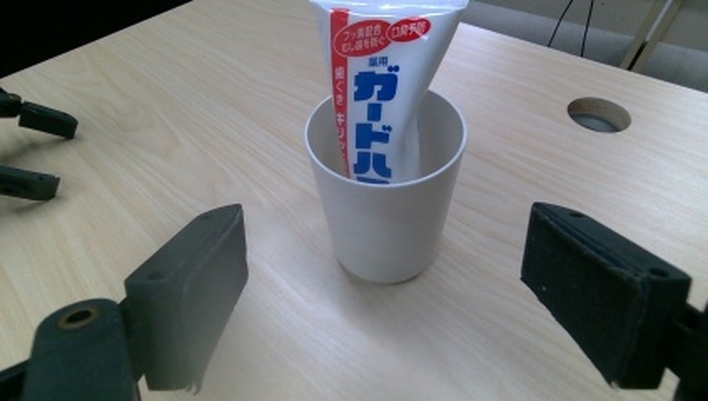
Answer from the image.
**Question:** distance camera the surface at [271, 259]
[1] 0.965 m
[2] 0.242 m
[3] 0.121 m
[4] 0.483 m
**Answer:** [2] 0.242 m

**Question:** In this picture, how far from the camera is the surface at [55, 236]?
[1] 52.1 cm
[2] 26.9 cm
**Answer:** [2] 26.9 cm

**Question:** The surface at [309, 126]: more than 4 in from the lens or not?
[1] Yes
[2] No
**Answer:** [1] Yes

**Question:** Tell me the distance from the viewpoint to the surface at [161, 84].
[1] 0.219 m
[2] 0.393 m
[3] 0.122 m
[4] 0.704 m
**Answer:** [2] 0.393 m

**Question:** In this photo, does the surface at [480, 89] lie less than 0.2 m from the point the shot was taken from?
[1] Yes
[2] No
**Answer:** [2] No

